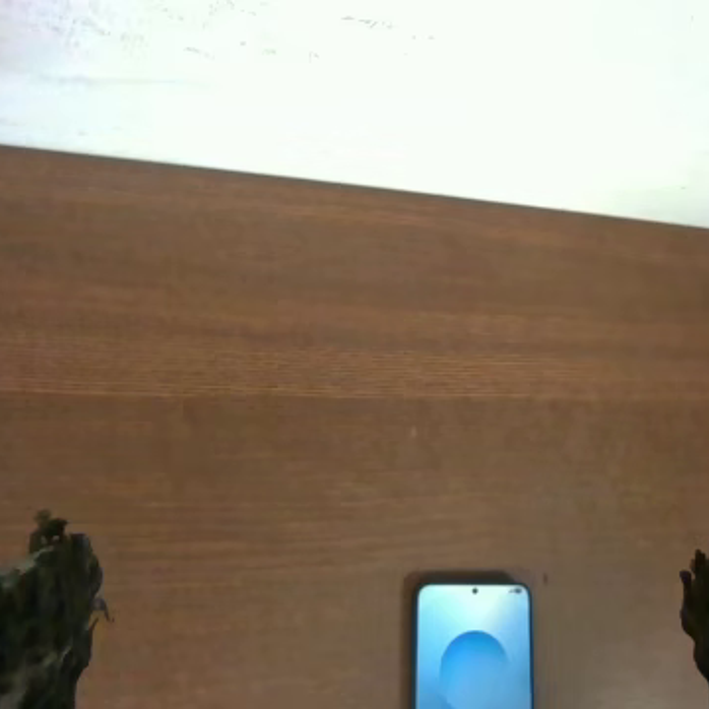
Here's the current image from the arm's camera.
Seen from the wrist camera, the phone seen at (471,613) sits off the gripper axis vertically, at 9.3 in down.
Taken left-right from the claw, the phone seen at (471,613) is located 1.6 in to the right.
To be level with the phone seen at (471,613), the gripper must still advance 8.1 in.
